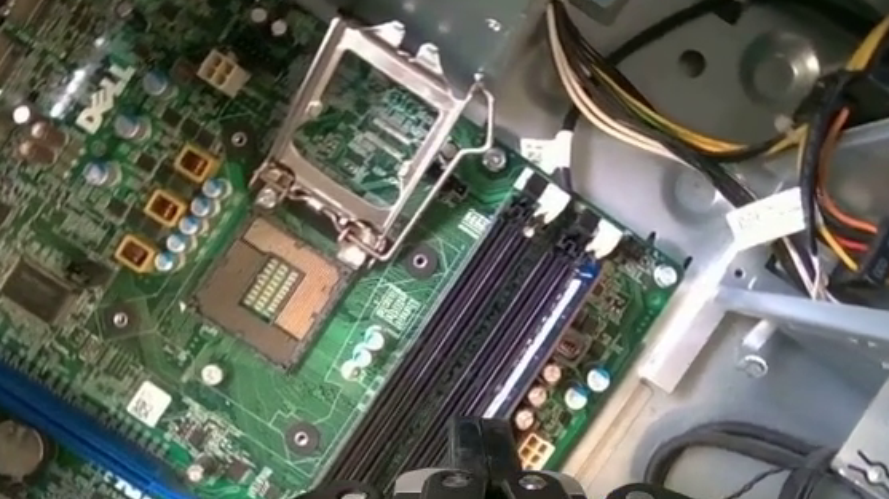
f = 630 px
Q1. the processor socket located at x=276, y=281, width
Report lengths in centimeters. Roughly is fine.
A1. about 4 centimeters

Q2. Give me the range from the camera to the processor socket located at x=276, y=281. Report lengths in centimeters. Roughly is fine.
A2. about 22 centimeters

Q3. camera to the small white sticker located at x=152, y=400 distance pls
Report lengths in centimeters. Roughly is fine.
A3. about 22 centimeters

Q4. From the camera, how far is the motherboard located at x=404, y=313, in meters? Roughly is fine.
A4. about 0.22 meters

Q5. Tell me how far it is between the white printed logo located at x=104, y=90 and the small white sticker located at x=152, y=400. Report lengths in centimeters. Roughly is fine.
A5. about 11 centimeters

